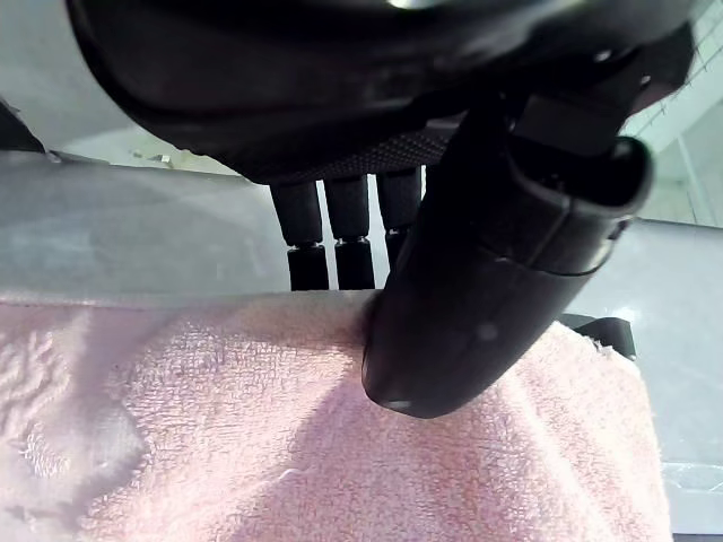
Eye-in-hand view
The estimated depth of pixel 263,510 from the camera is 9 cm.
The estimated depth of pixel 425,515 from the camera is 9 cm.
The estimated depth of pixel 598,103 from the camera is 5 cm.
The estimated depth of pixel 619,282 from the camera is 28 cm.
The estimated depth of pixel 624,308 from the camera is 27 cm.
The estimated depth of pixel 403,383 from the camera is 8 cm.
